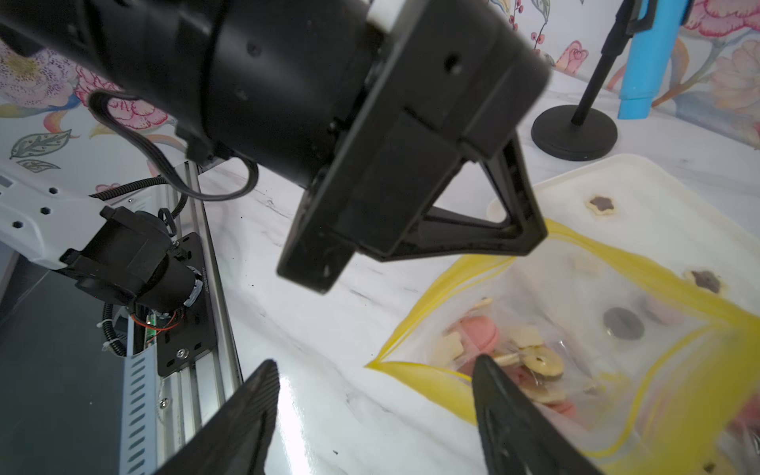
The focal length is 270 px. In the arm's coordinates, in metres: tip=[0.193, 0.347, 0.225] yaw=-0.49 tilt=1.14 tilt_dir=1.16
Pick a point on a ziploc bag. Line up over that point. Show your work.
Ziploc bag: pixel (631, 314)
Where the gripper would land: (408, 428)
Gap right in the picture: about 0.233 m
Gap up in the picture: about 0.087 m
Picture right, in the arm's axes = (cos(yaw), sin(yaw)) = (cos(-0.49), sin(-0.49)) = (0.882, -0.471)
Picture up, in the arm's axes = (-sin(yaw), cos(yaw)) = (0.471, 0.882)
Move = gap right * picture right + gap up * picture up = 0.233 * (0.882, -0.471) + 0.087 * (0.471, 0.882) = (0.246, -0.033) m
Goal = tip + move = (0.193, 0.347) + (0.246, -0.033) = (0.439, 0.314) m
Length of the move = sqrt(0.246^2 + (-0.033)^2) = 0.248 m
Lined up before moving (within 0.02 m)? 0.248 >= 0.02, so no
